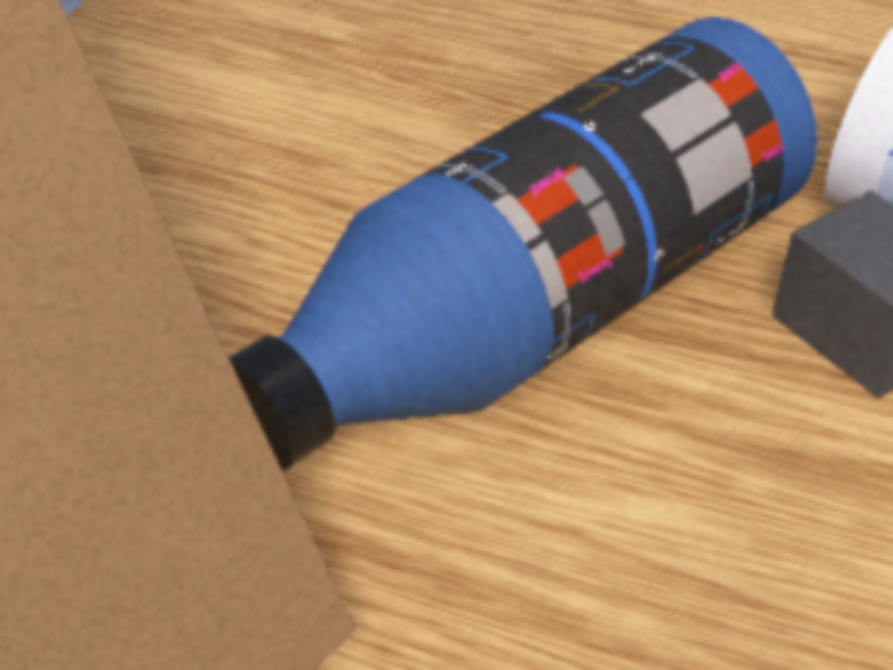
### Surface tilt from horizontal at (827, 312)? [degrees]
90

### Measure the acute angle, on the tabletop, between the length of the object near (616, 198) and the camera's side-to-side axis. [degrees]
43

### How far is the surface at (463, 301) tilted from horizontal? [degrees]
51

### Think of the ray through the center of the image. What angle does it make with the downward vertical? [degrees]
46

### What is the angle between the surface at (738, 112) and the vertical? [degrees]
51

